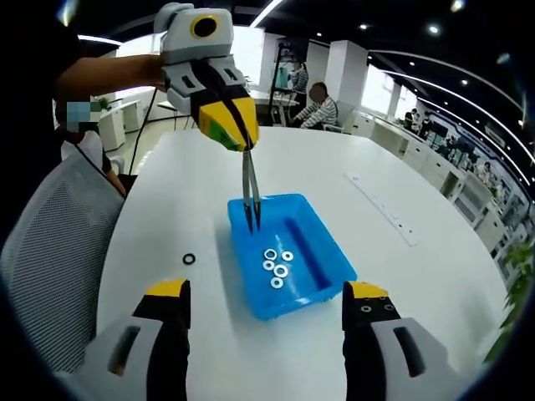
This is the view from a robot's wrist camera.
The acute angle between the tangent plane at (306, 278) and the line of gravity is 90 deg.
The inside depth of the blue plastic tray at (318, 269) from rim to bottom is 0.050 m.
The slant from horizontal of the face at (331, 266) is 83 deg.
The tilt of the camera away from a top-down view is 52 deg.
